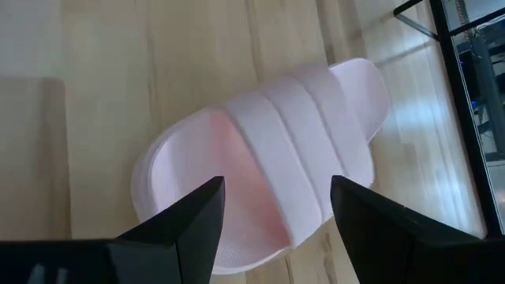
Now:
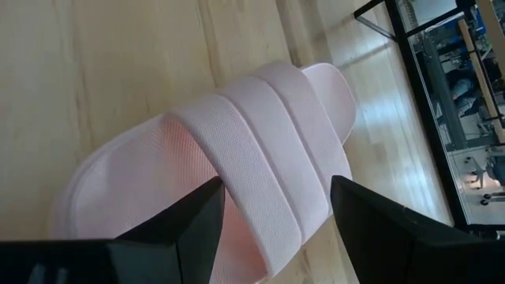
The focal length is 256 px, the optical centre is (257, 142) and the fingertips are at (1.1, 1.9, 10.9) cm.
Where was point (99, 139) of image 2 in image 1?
[165, 120]
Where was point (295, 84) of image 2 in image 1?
[327, 85]
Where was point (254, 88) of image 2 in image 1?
[289, 87]
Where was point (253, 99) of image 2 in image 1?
[287, 96]
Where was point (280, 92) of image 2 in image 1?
[312, 92]
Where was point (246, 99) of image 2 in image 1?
[282, 96]
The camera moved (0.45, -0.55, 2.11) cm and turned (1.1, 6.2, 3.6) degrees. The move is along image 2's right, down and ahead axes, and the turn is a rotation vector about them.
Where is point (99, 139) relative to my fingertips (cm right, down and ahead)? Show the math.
Match in image 1: (165, 120)
Lens distortion: small
With the camera's turn undone = (165, 120) rotated by (-1.1, -6.2, -3.6) degrees = (131, 131)
Parallax in x = 131 - 99 = 32 px
Pixels from centre = 131 - 257 = -126 px
Depth = (focal length * move right - pixels from centre * move ahead) / parallax = (256 * 0.45 - (-126) * 2.11) / 32 = (115.2 - (-265.86)) / 32 = 381.06 / 32 = 11.9 cm
Right of the camera = (x - centre x) * depth / focal length = (99 - 257) * 11.9 / 256 = -7.3 cm
Down from the camera = (y - centre y) * depth / focal length = (139 - 142) * 11.9 / 256 = -0.1 cm
From the fingertips = (right, down, depth) - fingertips = (-7.3, -0.1, 11.9) - (1.1, 1.9, 10.9) = (-8.4, -2.0, 1.0) cm
Is that point where the fingertips would close? no
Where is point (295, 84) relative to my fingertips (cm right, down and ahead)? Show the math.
Match in image 1: (327, 85)
Lens distortion: small
With the camera's turn undone = (327, 85) rotated by (-1.1, -6.2, -3.6) degrees = (294, 88)
Parallax in y = 88 - 84 = 4 px, too small to triangulate
Depth: about 12.8 cm
Right of the camera = (x - centre x) * depth / focal length = (295 - 257) * 12.8 / 256 = 1.9 cm
Down from the camera = (y - centre y) * depth / focal length = (84 - 142) * 12.8 / 256 = -2.9 cm
From the fingertips = (right, down, depth) - fingertips = (1.9, -2.9, 12.8) - (1.1, 1.9, 10.9) = (0.8, -4.8, 1.9) cm
Is that point where the fingertips would close? no
